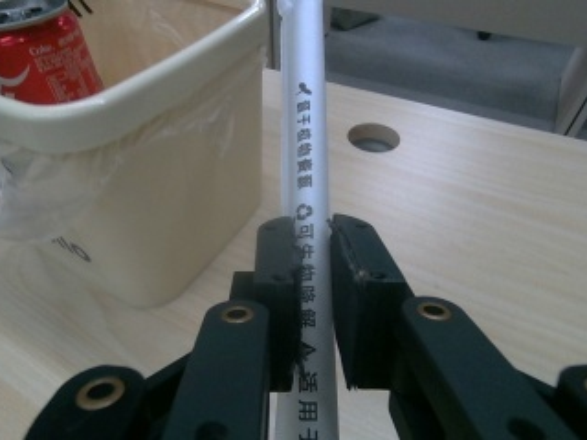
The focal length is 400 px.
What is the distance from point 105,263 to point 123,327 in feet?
0.162

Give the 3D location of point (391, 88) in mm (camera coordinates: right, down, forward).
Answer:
(401, -539, 1657)

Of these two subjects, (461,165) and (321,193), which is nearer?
(321,193)

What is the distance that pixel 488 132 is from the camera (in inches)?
15.39

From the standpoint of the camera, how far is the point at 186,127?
0.642 ft

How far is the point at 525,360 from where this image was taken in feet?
0.772

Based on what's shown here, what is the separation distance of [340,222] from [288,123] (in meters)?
0.043

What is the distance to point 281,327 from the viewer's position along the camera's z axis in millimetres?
76

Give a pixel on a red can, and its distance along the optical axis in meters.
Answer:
(32, 55), 0.192 meters

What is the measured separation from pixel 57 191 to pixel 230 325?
14.1cm

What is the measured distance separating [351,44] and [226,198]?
189.0 cm

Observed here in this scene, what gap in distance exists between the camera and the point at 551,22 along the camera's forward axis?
122.6 cm

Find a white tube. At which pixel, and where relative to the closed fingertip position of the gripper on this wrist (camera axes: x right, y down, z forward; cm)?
(303, 173), offset (-0.1, -1.9, -0.4)

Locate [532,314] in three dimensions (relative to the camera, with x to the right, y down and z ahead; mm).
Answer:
(150, 59, 256)

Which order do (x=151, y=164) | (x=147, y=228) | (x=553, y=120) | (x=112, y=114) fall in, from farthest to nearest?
1. (x=553, y=120)
2. (x=147, y=228)
3. (x=151, y=164)
4. (x=112, y=114)

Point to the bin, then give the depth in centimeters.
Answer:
[114, 118], 15.3 centimeters

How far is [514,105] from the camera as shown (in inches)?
61.96

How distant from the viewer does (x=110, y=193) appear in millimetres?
177

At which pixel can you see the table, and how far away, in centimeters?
(529, 239), 29.8 centimeters

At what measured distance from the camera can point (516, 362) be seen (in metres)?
0.234

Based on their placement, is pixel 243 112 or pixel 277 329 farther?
pixel 243 112
